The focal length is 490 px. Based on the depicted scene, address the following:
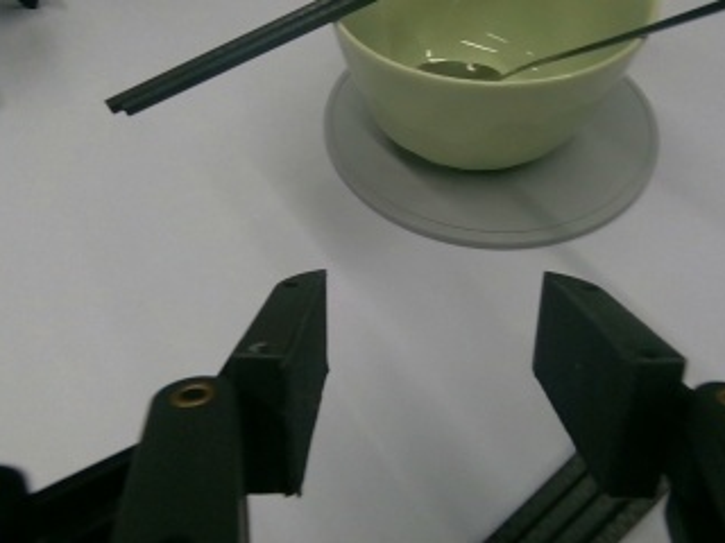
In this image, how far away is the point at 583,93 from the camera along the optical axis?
16.1 cm

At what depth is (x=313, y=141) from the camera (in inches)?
9.51

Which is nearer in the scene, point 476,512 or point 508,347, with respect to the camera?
point 476,512

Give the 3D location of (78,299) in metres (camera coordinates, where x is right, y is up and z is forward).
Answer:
(-0.113, -0.011, 0.200)

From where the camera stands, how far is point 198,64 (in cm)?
15.5

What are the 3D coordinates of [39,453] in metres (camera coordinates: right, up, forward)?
(-0.107, -0.061, 0.168)

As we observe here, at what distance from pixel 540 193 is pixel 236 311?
136 millimetres

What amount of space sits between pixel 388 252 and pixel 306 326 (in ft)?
0.41

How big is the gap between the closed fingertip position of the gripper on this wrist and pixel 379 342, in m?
0.07

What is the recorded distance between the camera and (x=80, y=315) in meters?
0.20

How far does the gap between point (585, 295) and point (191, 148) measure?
0.21 meters

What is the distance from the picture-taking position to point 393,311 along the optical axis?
0.619 feet

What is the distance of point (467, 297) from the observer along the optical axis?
19.0 cm

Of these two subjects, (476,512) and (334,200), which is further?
(334,200)

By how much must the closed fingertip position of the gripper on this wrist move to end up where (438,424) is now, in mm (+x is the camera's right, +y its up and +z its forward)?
(12, -45, 53)

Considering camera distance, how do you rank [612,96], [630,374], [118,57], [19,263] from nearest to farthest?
[630,374] → [19,263] → [612,96] → [118,57]

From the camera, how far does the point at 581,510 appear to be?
14.5cm

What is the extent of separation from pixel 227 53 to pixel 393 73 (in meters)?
0.05

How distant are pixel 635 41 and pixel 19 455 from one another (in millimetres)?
246

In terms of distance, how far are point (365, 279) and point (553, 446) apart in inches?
3.57

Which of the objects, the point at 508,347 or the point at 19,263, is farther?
the point at 19,263

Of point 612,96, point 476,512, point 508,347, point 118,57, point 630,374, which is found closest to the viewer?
point 630,374

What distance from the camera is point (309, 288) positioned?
3.64 inches

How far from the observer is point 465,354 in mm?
177

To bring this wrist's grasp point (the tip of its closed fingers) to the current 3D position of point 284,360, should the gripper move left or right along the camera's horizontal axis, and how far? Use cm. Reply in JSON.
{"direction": "left", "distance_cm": 2.5}

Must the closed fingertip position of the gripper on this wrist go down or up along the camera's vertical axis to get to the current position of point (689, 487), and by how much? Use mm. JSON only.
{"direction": "down", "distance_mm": 21}

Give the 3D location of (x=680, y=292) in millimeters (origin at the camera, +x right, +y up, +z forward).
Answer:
(124, -8, 186)
